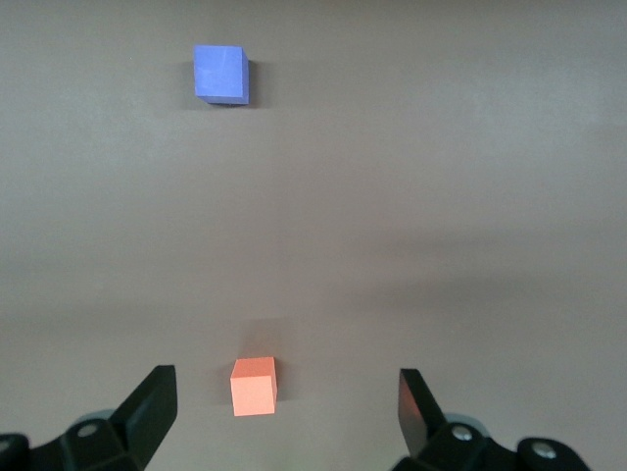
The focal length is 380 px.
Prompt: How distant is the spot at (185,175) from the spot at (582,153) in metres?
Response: 0.599 m

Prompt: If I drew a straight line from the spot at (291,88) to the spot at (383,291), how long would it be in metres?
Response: 0.334 m

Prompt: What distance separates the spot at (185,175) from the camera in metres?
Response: 0.551 m

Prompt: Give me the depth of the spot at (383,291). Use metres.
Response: 0.599 m

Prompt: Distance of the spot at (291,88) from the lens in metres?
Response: 0.536 m

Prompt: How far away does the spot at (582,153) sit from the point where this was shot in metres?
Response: 0.574 m

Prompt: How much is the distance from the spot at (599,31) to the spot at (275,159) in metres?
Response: 0.501 m

